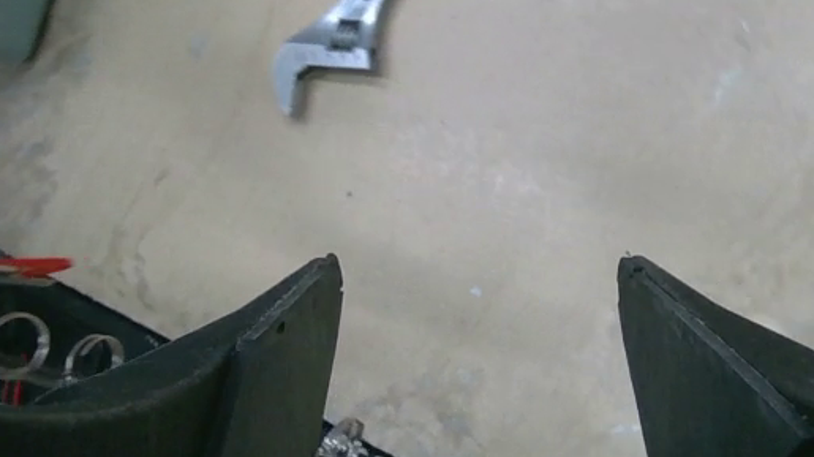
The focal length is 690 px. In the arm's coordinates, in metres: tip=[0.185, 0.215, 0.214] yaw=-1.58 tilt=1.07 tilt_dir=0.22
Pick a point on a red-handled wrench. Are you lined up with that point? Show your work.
Red-handled wrench: pixel (334, 45)
Spot straight below the gripper: (644, 277)
Offset right in the image ≈ -0.169 m
Offset up in the image ≈ 0.133 m
Image right, in the arm's axes = (cos(yaw), sin(yaw)) = (cos(-1.58), sin(-1.58)) = (-0.009, -1.000)
Image up, in the arm's axes = (-sin(yaw), cos(yaw)) = (1.000, -0.009)
Move = offset right · image right + offset up · image up = -0.169 · (-0.009, -1.000) + 0.133 · (1.000, -0.009) = (0.135, 0.168) m
Goal = tip + move = (0.185, 0.215) + (0.135, 0.168) = (0.320, 0.383) m
Length of the move = √(0.135² + 0.168²) = 0.216 m
Lined up (within 0.02 m)? 0.216 ≥ 0.02, so no
